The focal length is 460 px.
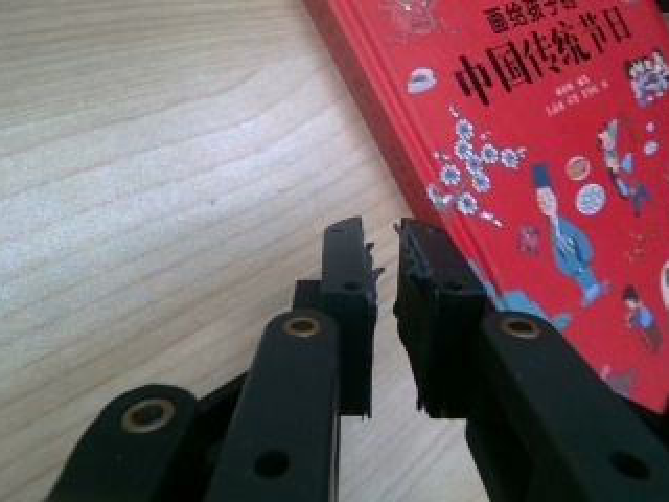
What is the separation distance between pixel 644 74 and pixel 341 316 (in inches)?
7.89

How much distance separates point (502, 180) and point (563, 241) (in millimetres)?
31

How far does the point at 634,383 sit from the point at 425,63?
0.419 ft

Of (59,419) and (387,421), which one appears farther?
(387,421)

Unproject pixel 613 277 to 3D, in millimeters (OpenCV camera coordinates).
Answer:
(99, 9, 160)

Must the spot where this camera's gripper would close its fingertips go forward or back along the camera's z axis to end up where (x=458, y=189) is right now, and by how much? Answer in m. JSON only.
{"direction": "forward", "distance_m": 0.027}

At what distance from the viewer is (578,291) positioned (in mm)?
151

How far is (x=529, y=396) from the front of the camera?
0.06 meters

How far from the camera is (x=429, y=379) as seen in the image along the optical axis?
0.08 metres

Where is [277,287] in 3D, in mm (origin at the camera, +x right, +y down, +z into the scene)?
(-15, 10, 120)

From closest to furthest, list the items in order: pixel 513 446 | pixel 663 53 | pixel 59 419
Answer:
pixel 513 446
pixel 59 419
pixel 663 53

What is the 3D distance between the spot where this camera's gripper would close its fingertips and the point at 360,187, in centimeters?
3.3

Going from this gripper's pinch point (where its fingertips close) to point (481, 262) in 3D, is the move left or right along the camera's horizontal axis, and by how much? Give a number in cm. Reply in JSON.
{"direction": "right", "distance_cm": 3.4}

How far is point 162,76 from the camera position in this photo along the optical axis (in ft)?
0.39

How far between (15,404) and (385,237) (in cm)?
9.9

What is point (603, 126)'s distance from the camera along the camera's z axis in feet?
0.57

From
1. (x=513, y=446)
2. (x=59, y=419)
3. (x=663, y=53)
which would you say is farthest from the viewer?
(x=663, y=53)

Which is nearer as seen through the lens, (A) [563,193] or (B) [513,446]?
(B) [513,446]

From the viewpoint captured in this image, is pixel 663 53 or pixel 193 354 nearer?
pixel 193 354

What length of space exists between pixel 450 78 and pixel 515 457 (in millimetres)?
118

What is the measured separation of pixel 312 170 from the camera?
13.1 centimetres

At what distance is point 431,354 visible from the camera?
77mm

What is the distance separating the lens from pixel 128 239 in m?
0.11

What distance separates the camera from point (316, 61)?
0.14m

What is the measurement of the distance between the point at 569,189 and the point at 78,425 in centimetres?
16.3

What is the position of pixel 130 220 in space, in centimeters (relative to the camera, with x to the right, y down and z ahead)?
(-4.9, -0.7, 10.8)

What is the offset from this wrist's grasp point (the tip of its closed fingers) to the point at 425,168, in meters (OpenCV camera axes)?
(0.017, -0.027, 0.024)
